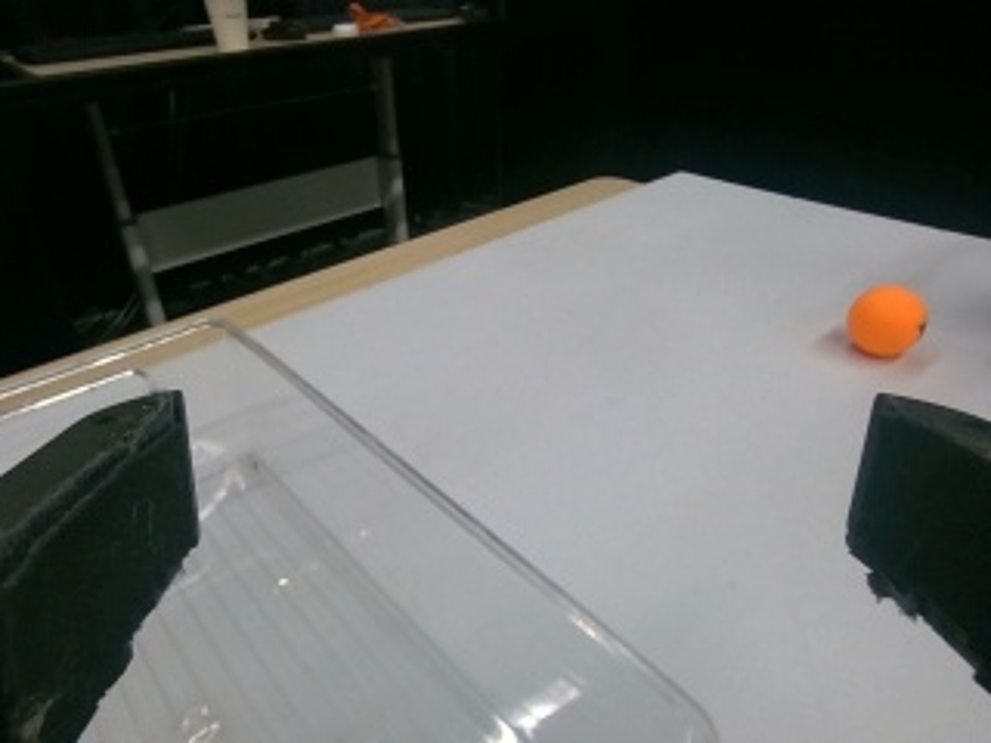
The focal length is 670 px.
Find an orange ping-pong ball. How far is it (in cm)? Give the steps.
Position in the image: (887, 314)
Edges: (888, 286), (888, 357)
Apparent size = 357 − 286 = 71 px
True size ≈ 4.1 cm
Distance = focal length × true size / apparent size = 670 × 4.1 / 71 = 38.7 cm
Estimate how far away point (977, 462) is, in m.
0.067
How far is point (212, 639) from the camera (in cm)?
25.0
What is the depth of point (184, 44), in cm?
126.8
